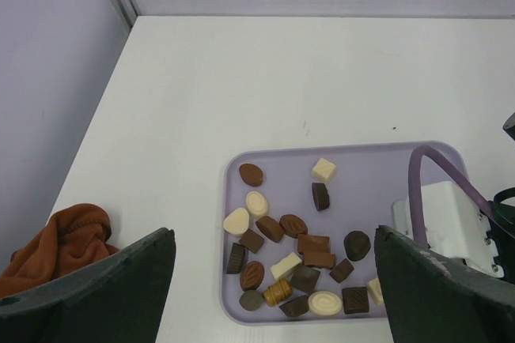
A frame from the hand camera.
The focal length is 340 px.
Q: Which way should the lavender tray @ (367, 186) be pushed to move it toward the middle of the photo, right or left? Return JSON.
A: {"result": "left"}
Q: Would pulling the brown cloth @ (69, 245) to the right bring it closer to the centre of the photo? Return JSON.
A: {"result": "yes"}
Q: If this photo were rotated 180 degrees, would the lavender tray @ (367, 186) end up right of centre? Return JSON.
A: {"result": "no"}
